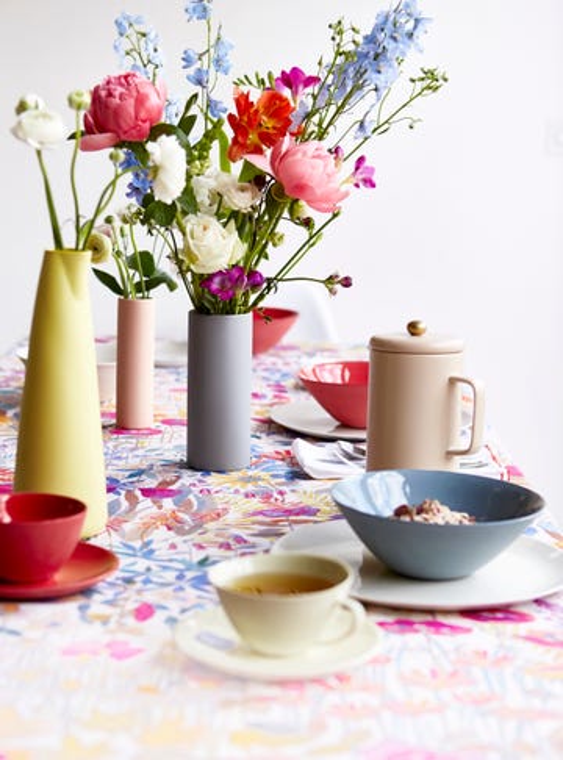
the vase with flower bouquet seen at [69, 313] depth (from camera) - 169 cm
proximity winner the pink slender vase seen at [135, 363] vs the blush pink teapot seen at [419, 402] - The blush pink teapot
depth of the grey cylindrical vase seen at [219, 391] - 197 cm
